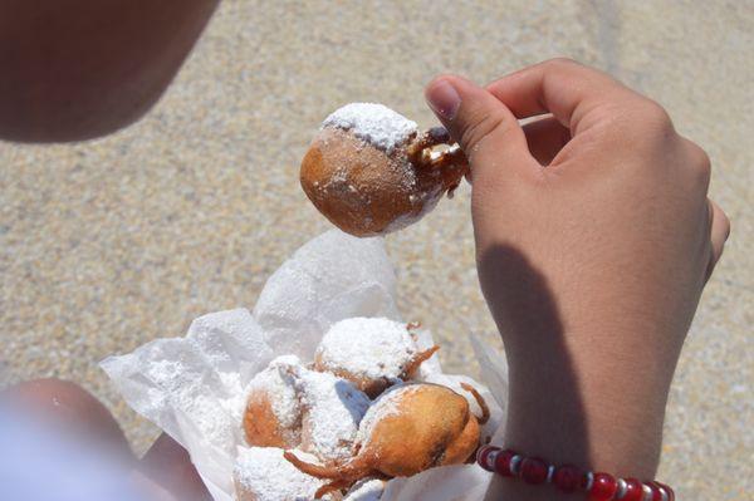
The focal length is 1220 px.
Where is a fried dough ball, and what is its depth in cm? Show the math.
Pixel: (377, 170)
Opposite edges: (300, 170), (468, 168)
Apparent size = √((468 − 300)² + (170 − 168)²) = 168 px
Real size ≈ 5.6 cm
Distance = focal length × real size / apparent size = 1220 × 5.6 / 168 = 40.7 cm
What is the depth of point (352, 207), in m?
0.407
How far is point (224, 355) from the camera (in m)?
0.479
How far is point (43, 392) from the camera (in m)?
0.472
